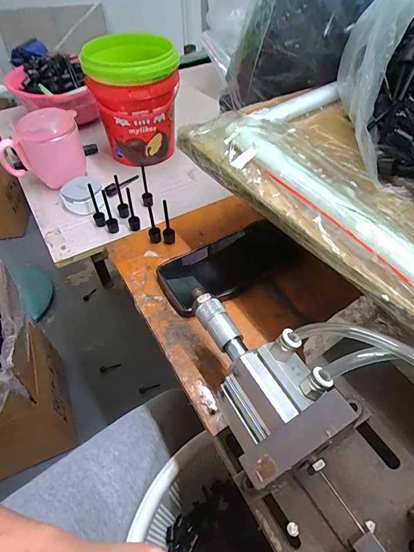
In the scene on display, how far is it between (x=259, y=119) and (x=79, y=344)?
1.011 metres

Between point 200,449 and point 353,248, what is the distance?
33.9 cm

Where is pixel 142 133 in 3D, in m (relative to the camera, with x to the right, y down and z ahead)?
(-0.095, -0.211, 0.512)

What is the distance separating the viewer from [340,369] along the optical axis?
0.212 metres

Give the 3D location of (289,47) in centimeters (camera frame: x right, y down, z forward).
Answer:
(9.5, -26.4, 40.0)

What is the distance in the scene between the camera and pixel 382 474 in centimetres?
23.3

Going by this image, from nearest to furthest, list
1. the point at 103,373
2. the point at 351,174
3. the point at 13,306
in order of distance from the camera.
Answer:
the point at 351,174 < the point at 13,306 < the point at 103,373

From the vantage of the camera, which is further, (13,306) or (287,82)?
(13,306)

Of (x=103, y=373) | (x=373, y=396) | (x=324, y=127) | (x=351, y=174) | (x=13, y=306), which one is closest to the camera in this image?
(x=373, y=396)

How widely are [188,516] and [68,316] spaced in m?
0.901

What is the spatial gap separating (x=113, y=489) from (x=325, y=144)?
0.443 m

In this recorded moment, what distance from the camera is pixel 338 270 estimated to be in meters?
0.243

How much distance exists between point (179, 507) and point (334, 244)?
0.432m

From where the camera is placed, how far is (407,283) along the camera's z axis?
0.696 ft

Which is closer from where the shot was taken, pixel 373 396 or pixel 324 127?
pixel 373 396

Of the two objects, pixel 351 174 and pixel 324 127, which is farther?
pixel 324 127

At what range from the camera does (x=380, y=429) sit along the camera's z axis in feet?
0.811

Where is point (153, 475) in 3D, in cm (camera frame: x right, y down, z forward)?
(-6.6, 24.8, 42.9)

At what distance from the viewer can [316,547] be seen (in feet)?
0.733

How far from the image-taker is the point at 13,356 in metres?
0.635

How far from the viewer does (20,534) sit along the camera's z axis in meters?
0.211

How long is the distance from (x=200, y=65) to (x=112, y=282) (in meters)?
0.773

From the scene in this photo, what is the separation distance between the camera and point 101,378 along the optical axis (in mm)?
1071
